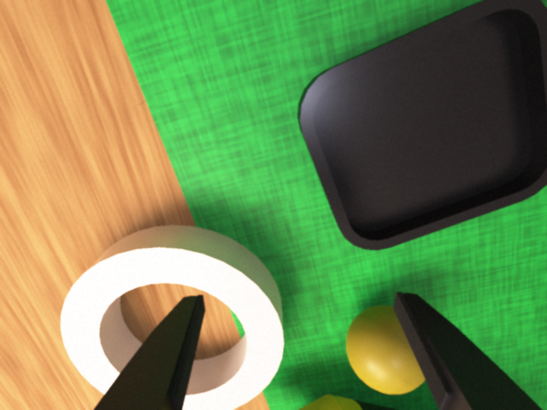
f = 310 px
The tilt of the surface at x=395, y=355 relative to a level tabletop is 37°.
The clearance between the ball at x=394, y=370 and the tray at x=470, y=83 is 0.04 m.
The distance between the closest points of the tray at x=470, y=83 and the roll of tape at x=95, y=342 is 0.05 m.
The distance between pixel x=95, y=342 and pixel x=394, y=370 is 0.15 m.
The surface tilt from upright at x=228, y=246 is 0°.
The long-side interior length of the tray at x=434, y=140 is 0.09 m.
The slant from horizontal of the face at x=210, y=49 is 0°.
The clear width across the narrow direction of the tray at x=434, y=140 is 0.08 m.
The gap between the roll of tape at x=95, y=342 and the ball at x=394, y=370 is 0.03 m.
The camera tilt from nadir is 22°.
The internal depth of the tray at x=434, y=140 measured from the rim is 0.01 m.
